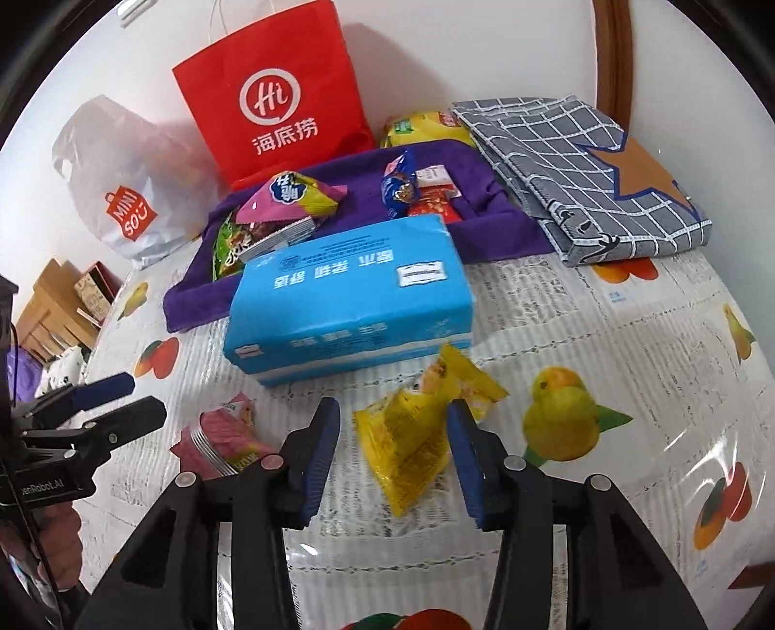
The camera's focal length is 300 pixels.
How wide is the blue tissue pack at x=349, y=291, so I know how far to open the claw?

roughly 93 mm

The fruit-print tablecloth at x=606, y=339 and the yellow snack packet at x=412, y=436: which is further from the camera?

the fruit-print tablecloth

